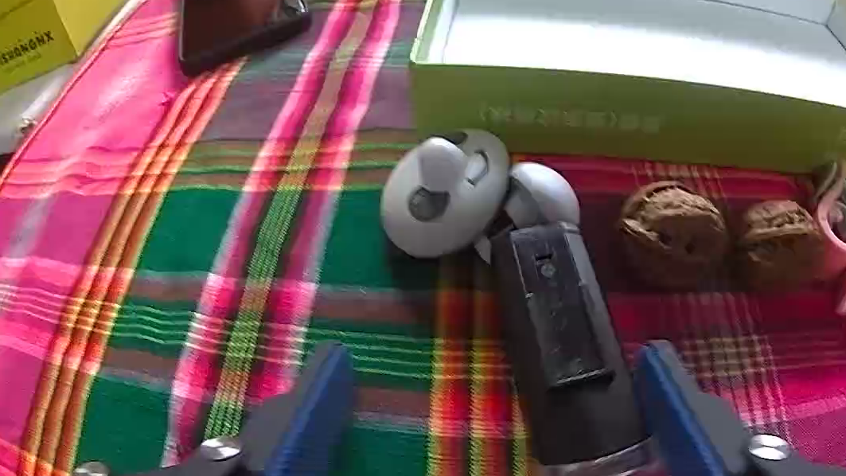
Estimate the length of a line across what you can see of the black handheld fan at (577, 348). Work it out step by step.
Physical size ≈ 2.5 cm
Opposite edges: (511, 366), (617, 338)
Size in the image = sqrt((617 - 511)^2 + (366 - 338)^2) = 110 px
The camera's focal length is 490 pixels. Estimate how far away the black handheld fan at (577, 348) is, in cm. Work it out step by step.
Distance from the camera = focal length * physical size / size in the image = 490 * 2.5 / 110 = 11.1 cm
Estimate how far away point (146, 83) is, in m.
0.210
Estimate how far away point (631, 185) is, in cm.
16.0
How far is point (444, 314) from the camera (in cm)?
13.2
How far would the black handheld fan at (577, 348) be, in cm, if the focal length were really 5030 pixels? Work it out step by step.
Distance from the camera = focal length * physical size / size in the image = 5030 * 2.5 / 110 = 114.3 cm
